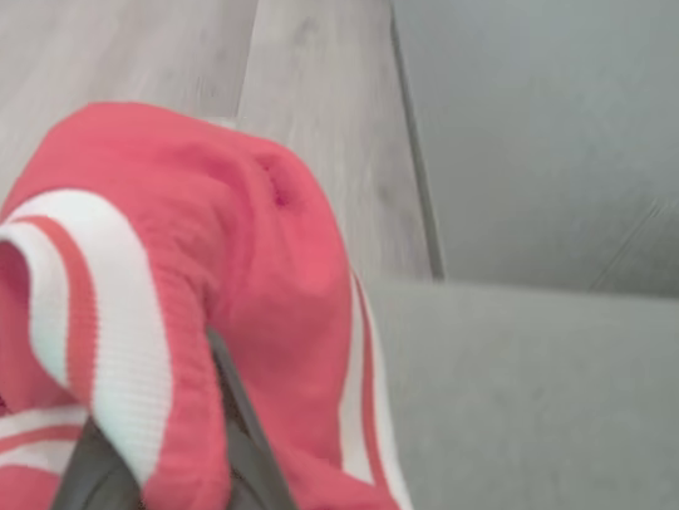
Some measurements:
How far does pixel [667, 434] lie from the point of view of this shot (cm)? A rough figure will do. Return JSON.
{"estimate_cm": 26}

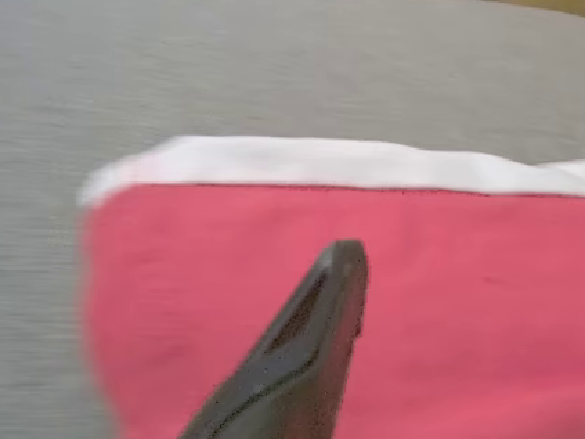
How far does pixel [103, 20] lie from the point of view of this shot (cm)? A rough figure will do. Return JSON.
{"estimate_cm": 32}

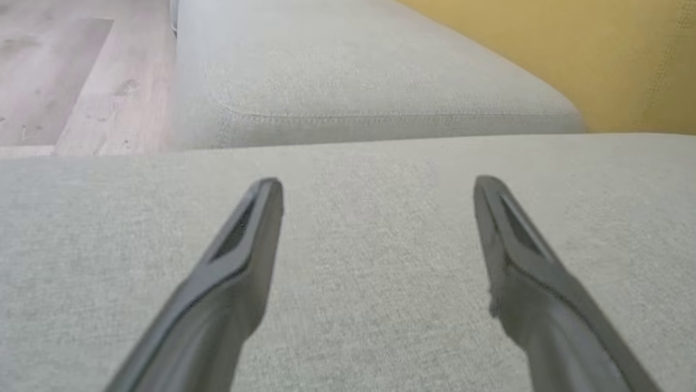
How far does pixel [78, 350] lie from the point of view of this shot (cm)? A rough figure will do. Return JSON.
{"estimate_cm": 19}

